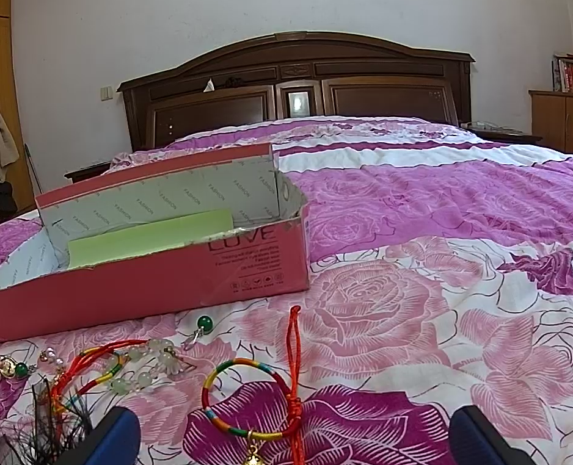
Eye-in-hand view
Operator: How much further away from here is point x=492, y=31 than point x=63, y=381? (Unit: metres) No need to be exact.
Robot: 1.7 m.
Operator: distance camera point x=498, y=55
(Unit: metres) No need to be exact.
Robot: 1.9 m.
Operator: Please give distance of point x=456, y=21 from point x=39, y=162. (Unit: metres) No need to be exact.
Robot: 2.8 m.
